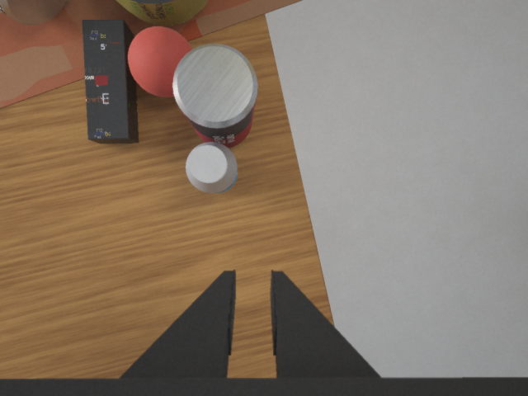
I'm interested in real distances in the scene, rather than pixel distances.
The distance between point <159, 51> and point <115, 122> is 3.4 inches.
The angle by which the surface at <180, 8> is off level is 83 deg.
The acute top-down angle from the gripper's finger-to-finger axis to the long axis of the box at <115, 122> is 87 deg.
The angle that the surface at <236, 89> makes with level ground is 0 deg.
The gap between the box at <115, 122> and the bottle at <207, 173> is 2.8 inches.
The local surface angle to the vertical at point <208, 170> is 90 deg.
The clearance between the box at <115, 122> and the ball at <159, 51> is 0.2 inches.
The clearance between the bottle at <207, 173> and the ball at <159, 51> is 2.6 inches.
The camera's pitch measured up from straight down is 5 deg.
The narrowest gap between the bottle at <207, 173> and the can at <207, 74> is 0.2 inches.
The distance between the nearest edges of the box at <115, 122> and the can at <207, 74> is 2.5 inches.
